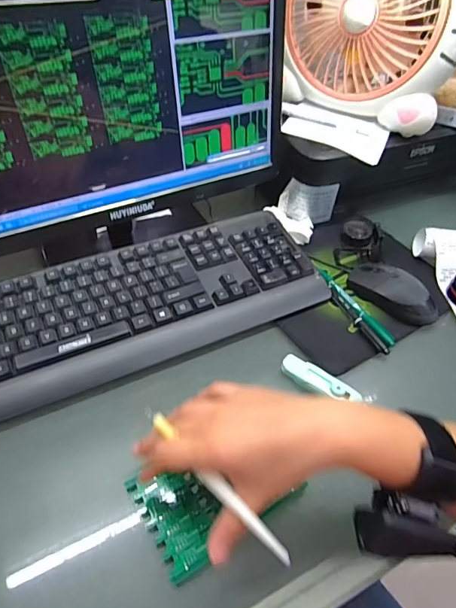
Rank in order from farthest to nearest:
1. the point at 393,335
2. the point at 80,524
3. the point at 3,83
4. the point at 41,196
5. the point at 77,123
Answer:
the point at 41,196 → the point at 393,335 → the point at 77,123 → the point at 3,83 → the point at 80,524

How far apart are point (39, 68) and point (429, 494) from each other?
486 mm

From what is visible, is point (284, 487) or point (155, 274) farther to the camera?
point (155, 274)

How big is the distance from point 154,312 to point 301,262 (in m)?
0.197

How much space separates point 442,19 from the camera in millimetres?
484

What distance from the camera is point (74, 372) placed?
0.424 m

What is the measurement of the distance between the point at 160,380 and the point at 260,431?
180 millimetres

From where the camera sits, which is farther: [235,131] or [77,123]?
[235,131]

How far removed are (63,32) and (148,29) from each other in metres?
0.084

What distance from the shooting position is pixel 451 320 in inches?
20.74

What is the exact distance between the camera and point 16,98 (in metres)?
0.402

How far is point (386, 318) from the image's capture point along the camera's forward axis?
1.688ft

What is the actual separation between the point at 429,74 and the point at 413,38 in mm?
48

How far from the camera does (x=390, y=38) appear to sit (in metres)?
0.528

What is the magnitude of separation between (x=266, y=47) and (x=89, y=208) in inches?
11.05

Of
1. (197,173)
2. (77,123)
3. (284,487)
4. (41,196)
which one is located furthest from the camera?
(41,196)

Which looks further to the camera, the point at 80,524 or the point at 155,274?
the point at 155,274

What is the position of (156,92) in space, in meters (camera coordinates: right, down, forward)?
(-0.079, -0.231, 0.463)

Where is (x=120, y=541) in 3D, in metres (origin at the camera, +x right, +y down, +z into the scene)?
(-0.085, 0.189, 0.338)

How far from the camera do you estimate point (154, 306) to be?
18.41 inches

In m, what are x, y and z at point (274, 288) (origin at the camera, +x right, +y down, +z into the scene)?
(0.056, -0.019, 0.510)

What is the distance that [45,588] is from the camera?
315mm

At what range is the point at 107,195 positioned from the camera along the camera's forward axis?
1.624 feet
